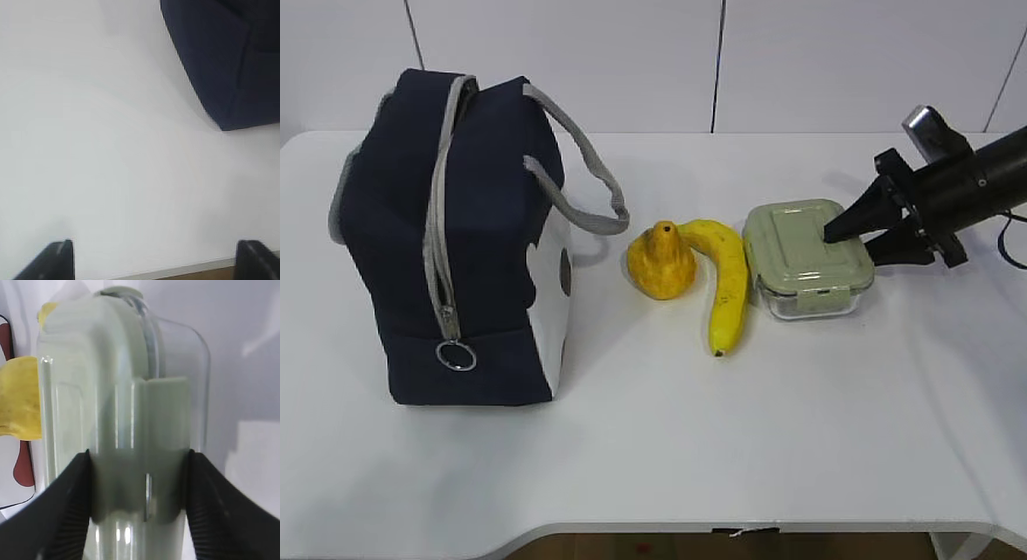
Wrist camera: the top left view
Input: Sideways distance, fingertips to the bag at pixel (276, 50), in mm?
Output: Right: 111 millimeters
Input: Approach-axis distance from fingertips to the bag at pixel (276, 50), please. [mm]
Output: 289 millimeters
